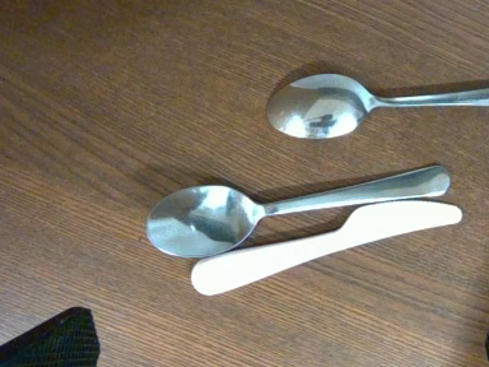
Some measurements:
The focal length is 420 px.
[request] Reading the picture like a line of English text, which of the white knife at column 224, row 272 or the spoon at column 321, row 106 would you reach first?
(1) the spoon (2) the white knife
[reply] 2
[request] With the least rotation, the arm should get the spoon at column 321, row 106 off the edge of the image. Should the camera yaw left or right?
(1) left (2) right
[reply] 1
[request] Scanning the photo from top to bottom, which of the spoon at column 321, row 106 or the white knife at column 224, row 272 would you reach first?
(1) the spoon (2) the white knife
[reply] 1
